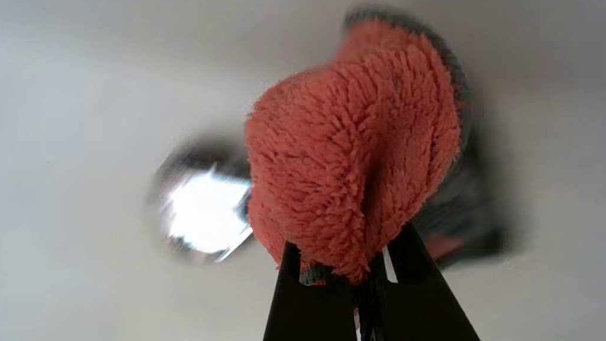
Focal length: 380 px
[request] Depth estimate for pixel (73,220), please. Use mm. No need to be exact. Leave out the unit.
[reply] 249
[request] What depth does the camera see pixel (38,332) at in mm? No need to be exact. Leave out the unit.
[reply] 254
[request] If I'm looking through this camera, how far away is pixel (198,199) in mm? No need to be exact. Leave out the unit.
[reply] 232
